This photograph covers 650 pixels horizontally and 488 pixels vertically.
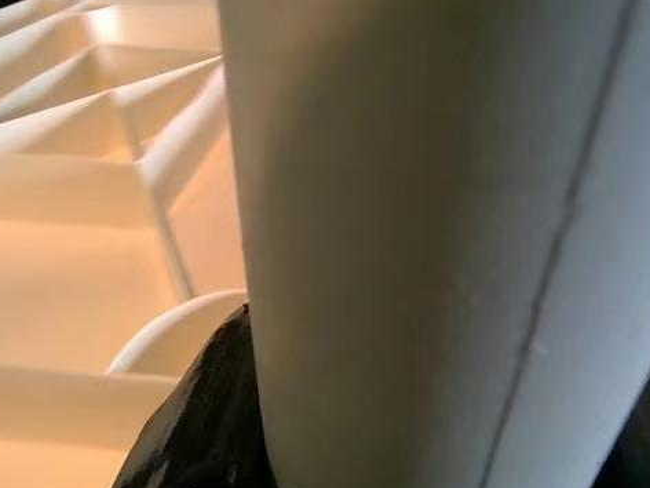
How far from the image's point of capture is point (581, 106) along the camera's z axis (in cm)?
4.2

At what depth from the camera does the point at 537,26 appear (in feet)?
0.132

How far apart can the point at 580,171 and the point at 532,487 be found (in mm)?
30

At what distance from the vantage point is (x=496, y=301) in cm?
5.1

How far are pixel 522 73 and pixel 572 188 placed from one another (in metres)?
0.011

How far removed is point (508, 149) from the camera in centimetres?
4.4

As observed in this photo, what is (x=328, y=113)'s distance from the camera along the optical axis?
0.155 feet

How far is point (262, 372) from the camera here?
2.28 inches

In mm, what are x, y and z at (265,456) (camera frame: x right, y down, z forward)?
(-7, 24, 62)

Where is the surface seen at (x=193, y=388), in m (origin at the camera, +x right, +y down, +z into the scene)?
(-0.016, 0.017, 0.067)

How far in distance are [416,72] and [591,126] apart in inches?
0.57

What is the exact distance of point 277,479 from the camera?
0.061 meters

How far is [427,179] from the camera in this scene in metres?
0.047

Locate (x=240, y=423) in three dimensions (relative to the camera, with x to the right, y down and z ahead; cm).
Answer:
(-0.9, 2.0, 6.2)

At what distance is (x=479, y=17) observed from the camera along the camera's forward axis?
4.1 cm
